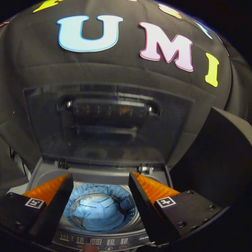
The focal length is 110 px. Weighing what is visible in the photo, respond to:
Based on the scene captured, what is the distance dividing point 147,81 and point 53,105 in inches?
19.41

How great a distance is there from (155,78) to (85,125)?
0.498 meters

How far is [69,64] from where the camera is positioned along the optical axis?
1.332 ft

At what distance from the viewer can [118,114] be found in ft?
0.729

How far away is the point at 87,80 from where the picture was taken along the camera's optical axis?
1.565 feet

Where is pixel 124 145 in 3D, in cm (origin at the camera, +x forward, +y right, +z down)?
(26.8, -0.3, 5.3)

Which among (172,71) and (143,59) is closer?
(143,59)

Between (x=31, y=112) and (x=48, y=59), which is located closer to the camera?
(x=31, y=112)

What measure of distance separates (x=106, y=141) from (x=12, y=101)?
639 mm

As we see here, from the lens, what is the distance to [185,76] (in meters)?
0.566

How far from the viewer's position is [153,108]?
232mm

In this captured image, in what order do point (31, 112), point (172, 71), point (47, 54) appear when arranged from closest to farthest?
point (31, 112)
point (47, 54)
point (172, 71)

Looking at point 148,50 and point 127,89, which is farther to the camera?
point 148,50

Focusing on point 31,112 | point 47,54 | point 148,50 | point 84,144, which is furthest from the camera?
point 148,50

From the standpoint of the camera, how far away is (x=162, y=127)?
259mm

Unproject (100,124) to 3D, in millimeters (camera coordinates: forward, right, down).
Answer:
(230, -52, -3)

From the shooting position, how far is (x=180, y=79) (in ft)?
1.887

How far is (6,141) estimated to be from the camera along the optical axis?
482 millimetres

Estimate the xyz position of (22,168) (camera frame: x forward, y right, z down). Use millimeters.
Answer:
(605, -856, 416)

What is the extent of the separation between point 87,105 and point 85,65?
0.374 m

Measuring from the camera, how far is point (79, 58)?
0.405 m

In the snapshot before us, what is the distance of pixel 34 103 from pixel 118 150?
0.230 m

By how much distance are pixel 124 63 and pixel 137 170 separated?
0.514m
